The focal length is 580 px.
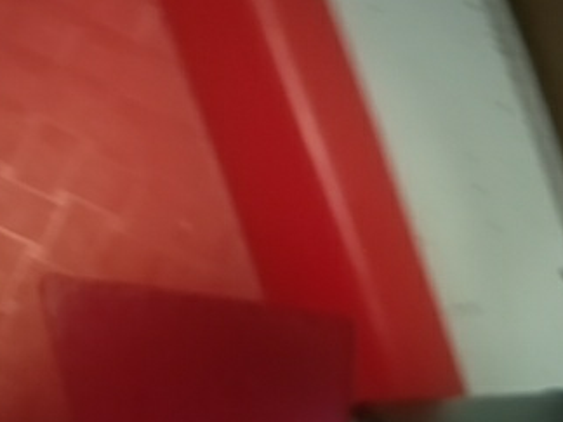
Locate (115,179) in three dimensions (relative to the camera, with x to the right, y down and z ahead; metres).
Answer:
(-0.025, -0.005, 0.086)

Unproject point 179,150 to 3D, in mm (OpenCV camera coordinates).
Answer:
(-16, -10, 90)

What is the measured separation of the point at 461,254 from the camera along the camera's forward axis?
0.112 m

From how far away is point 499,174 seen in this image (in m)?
0.117

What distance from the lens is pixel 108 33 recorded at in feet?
0.293

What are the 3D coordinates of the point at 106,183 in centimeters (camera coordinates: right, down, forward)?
(-2.6, -0.4, 8.5)

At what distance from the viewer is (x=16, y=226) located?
0.265ft

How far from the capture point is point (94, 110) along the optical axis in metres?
0.087

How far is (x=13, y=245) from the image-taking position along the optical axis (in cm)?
8.0

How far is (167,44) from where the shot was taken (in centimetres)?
9.2

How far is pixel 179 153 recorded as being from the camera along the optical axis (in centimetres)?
9.0

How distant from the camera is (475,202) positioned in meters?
0.115

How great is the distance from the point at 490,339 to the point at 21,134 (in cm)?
9.1
